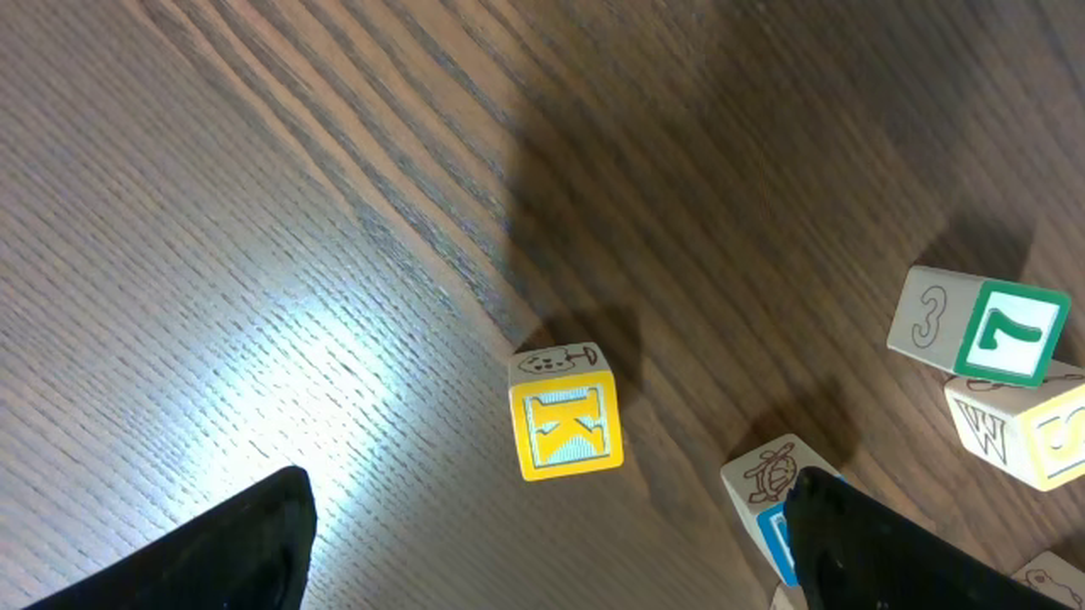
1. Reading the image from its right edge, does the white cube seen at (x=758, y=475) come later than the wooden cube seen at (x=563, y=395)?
No.
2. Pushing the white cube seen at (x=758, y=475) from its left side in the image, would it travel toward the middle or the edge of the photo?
The edge.
